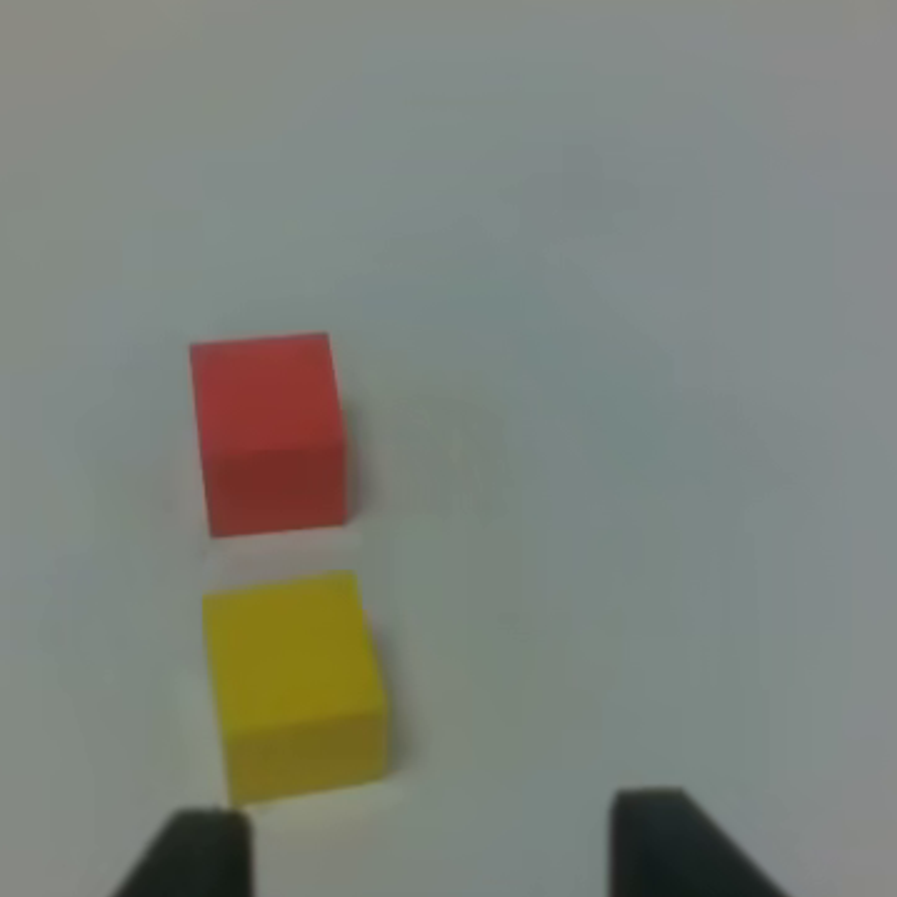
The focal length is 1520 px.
**Question:** To drag a selection box from the center of the yellow cube @ (293, 685) to the center of the red cube @ (273, 431) in top-origin pixel coordinates, would the y displacement be positive or negative?
A: positive B: negative
**Answer:** B

**Question:** The red cube @ (273, 431) gets reached by a sideways scan starting at the image centre if the scan goes which way, right or left?
A: left B: right
**Answer:** A

**Question:** If the photo were rotated a quarter turn clockwise, would the red cube @ (273, 431) end up nearer the top or bottom?
A: bottom B: top
**Answer:** B

